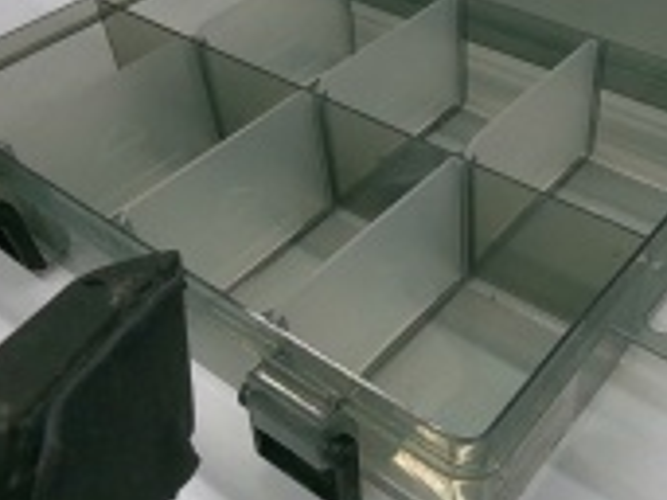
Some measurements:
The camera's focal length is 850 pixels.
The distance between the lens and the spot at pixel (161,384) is 8.7 cm.
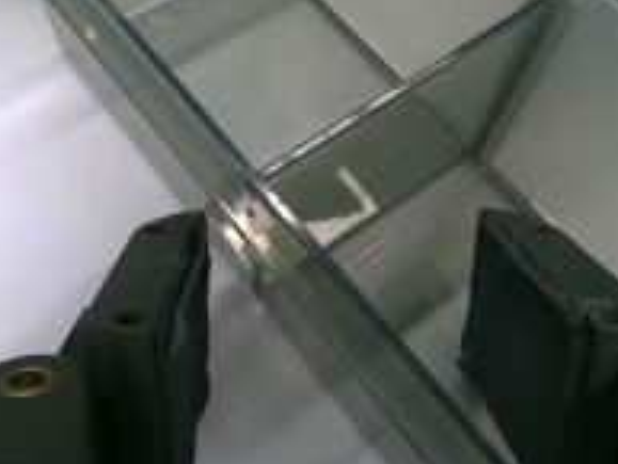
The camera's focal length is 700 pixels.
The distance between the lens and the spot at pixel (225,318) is 11.1 cm.
